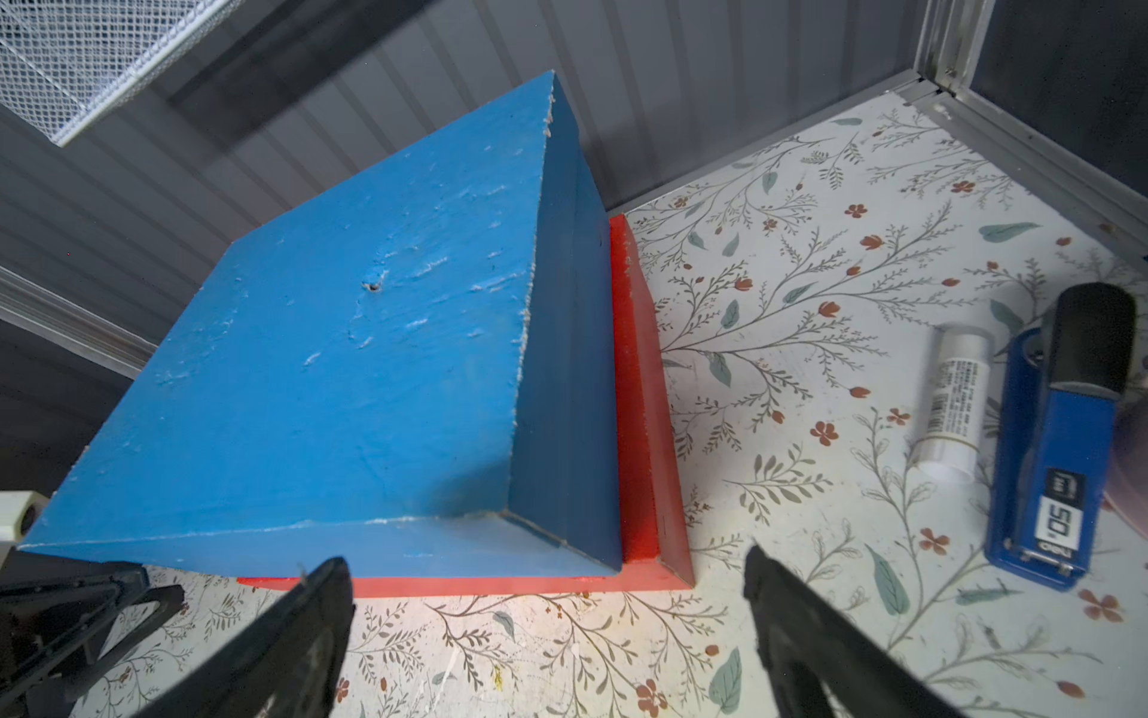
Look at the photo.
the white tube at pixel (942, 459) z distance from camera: 24 centimetres
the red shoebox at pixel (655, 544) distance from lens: 20 centimetres
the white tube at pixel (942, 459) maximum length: 10 centimetres
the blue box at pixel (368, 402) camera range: 16 centimetres
